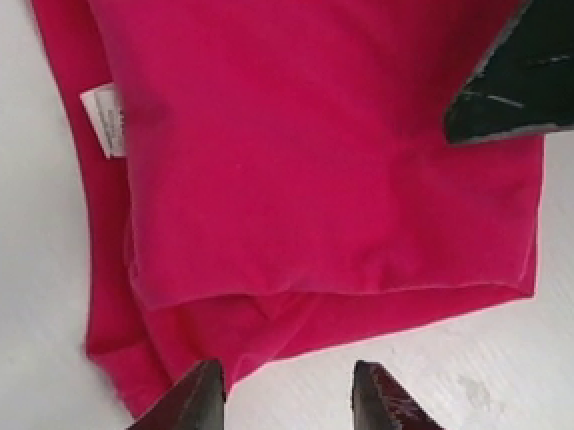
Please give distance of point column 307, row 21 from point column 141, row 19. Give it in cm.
About 6.1 centimeters.
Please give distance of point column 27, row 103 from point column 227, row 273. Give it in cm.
About 10.9 centimeters.
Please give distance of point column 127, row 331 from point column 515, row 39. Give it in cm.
About 17.7 centimeters.
